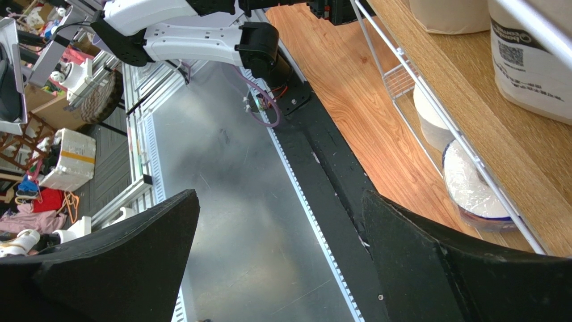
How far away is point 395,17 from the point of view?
0.262m

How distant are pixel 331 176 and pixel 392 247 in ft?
1.382

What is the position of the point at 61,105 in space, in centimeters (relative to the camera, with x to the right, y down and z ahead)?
(-231.0, -56.9, 298.2)

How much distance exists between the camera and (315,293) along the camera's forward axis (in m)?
0.478

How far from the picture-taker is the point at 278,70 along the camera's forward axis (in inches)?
23.90

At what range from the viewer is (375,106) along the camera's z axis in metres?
0.525

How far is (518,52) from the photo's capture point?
15.0 cm

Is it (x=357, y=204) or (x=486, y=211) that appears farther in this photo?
(x=357, y=204)

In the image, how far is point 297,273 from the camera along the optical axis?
505 mm

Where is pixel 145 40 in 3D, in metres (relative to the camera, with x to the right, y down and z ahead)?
(-0.267, -0.233, 0.556)

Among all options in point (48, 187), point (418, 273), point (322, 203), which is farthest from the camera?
point (48, 187)

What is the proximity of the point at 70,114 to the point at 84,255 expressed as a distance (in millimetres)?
3802

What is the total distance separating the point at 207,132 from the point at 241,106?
0.394 feet

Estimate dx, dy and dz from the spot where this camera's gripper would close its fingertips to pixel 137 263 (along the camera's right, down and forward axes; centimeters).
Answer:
(-4.3, 1.4, -6.3)

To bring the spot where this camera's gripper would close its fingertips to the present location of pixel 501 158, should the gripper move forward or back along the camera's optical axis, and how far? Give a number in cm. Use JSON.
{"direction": "forward", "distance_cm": 3.4}

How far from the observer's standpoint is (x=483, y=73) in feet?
0.688

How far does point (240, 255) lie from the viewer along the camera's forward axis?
0.583m

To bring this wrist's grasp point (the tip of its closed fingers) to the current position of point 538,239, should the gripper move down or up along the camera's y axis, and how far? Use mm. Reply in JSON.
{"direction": "down", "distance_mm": 28}

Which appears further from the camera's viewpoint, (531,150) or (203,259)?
(203,259)

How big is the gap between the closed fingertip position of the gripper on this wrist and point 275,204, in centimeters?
43.1

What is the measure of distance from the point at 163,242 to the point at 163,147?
804 mm

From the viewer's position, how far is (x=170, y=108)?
88.9 cm

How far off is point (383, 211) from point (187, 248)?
0.087m

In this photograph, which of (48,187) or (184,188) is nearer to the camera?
(184,188)

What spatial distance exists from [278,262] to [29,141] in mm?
3634

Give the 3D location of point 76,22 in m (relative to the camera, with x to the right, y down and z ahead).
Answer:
(-0.494, -0.330, 0.684)

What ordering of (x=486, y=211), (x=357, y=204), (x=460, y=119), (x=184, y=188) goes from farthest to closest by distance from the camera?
(x=184, y=188), (x=357, y=204), (x=486, y=211), (x=460, y=119)
